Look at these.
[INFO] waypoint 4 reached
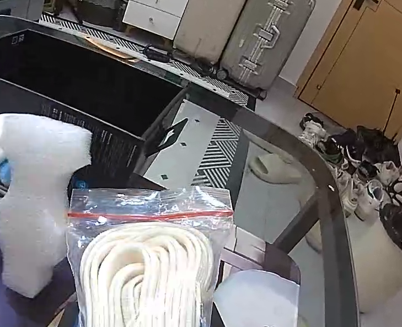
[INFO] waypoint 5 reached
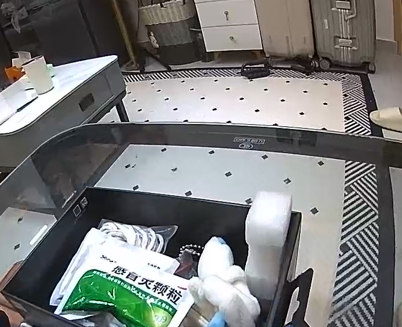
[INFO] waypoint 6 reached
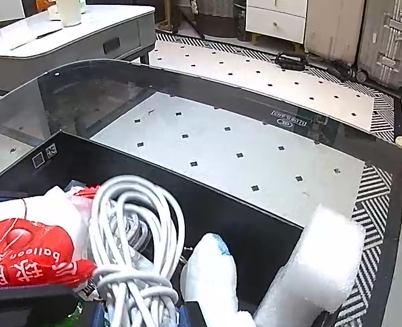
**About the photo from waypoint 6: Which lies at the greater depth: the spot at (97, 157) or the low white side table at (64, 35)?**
The low white side table at (64, 35).

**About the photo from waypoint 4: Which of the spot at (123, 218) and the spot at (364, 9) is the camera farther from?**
The spot at (364, 9).

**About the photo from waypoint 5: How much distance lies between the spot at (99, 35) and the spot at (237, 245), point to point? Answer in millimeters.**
2191 millimetres.

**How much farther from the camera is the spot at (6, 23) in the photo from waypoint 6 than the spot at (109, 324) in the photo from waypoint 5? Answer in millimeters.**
2485 millimetres.

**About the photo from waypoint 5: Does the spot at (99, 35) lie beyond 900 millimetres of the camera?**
Yes.

